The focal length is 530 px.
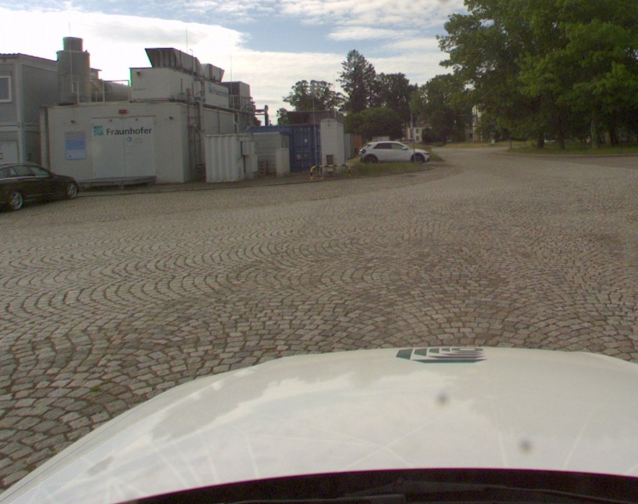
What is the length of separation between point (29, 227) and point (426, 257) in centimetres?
1119

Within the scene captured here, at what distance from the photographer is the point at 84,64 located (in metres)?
24.8

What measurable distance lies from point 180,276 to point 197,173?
1999 cm

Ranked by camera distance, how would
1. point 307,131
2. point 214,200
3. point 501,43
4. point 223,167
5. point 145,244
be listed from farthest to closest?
point 501,43, point 307,131, point 223,167, point 214,200, point 145,244

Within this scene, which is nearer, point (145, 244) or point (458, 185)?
point (145, 244)

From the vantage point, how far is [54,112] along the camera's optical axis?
81.0 feet

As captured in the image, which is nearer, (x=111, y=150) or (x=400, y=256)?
(x=400, y=256)

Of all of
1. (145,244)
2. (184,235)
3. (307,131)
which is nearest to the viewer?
(145,244)

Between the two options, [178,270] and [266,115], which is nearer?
[178,270]

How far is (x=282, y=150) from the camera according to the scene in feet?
83.2

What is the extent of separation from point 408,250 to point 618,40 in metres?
31.8

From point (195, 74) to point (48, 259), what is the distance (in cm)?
2109

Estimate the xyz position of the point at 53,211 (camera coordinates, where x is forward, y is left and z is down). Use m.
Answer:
(17.76, 7.55, -1.33)

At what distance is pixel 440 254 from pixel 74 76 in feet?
73.6

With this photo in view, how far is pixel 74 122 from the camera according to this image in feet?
81.0

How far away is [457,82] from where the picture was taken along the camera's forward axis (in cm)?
4916

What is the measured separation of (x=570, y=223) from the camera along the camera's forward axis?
9.33 m

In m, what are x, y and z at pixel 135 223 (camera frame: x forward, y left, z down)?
(13.01, 3.89, -0.70)

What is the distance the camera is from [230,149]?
943 inches

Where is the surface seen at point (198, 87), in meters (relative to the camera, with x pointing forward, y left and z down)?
(27.40, 5.85, -8.10)

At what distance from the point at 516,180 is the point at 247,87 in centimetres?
2159

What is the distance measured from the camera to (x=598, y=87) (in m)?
29.8

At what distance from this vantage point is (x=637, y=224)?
890 centimetres
